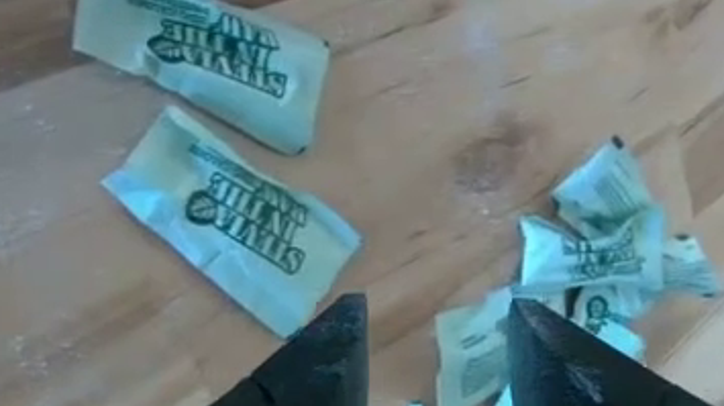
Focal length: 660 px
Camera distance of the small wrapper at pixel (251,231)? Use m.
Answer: approx. 0.159 m
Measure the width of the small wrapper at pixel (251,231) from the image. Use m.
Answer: approx. 0.028 m
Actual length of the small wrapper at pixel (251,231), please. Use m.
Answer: approx. 0.059 m
